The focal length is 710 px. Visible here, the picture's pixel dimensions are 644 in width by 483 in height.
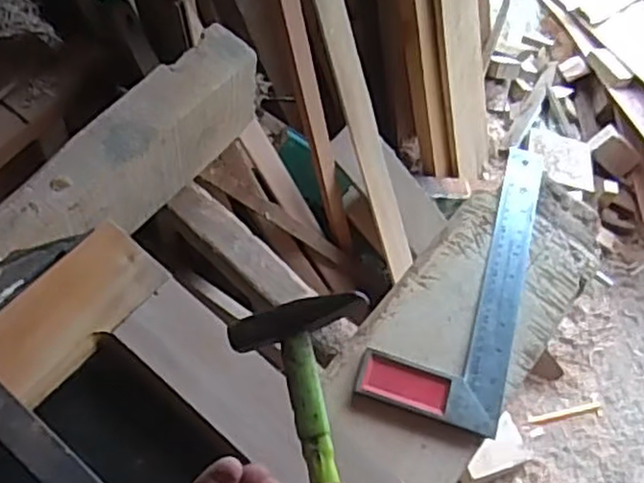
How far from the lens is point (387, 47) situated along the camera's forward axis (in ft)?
4.113

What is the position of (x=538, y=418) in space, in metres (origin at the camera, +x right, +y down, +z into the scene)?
(0.396, 0.324, 1.325)

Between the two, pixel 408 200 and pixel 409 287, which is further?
pixel 408 200

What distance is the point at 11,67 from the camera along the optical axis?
78.2cm

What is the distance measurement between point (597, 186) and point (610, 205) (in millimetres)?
63

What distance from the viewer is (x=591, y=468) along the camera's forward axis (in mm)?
1307

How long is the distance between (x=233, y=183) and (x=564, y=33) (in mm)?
1131

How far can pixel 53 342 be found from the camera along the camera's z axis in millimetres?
505

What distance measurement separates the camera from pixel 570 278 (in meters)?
0.679

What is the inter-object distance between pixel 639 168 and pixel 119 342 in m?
1.319

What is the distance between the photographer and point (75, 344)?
1.674 feet

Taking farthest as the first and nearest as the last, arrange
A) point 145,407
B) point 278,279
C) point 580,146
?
point 580,146 → point 278,279 → point 145,407

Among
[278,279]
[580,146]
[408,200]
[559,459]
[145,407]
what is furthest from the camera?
[580,146]

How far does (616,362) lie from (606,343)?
40 millimetres

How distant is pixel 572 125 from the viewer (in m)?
1.633

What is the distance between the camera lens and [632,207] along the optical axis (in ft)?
5.065

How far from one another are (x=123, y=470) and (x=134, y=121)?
347 millimetres

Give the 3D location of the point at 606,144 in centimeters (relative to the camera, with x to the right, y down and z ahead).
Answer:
(60.4, -20.7, 154.6)

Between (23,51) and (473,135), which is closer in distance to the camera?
(23,51)

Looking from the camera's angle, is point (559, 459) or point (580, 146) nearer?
point (559, 459)

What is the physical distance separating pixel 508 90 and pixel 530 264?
1007 mm

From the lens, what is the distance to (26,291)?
0.515 m

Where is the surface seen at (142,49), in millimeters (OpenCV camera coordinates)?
(-203, -216, 787)
